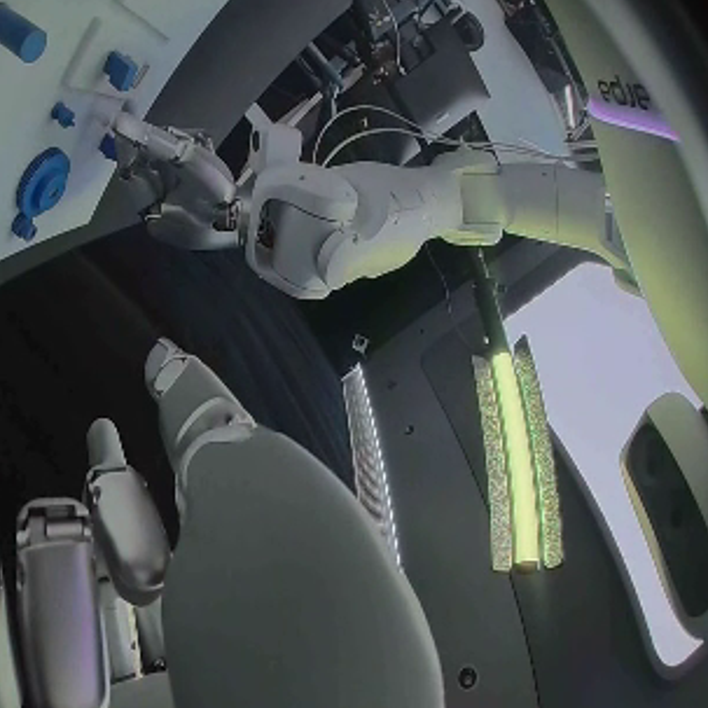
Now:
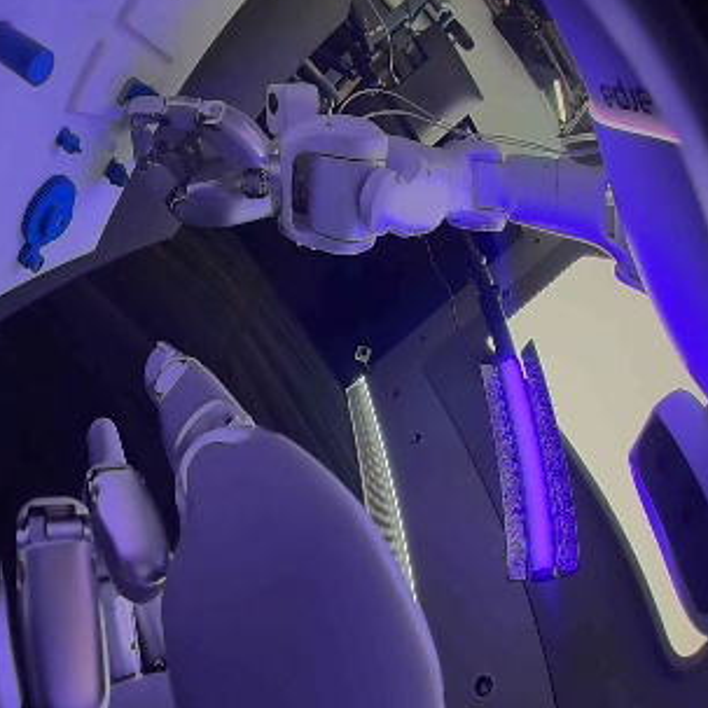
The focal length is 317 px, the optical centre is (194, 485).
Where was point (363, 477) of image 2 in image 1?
[356, 468]
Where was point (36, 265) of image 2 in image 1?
[29, 234]
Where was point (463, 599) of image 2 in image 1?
[451, 591]
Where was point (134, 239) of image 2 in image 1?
[127, 216]
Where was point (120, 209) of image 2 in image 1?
[112, 187]
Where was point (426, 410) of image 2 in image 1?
[421, 402]
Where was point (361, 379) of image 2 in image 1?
[357, 368]
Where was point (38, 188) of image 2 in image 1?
[32, 159]
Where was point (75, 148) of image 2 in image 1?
[70, 122]
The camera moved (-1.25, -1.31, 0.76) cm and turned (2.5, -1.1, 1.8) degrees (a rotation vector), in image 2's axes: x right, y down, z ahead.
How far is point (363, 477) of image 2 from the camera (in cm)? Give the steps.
Match in image 1: (356, 468)
Lens distortion: too large to triangulate
Depth ≈ 215.8 cm
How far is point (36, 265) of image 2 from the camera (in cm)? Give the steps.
Match in image 1: (29, 234)
Lens distortion: too large to triangulate
Depth ≈ 26.1 cm
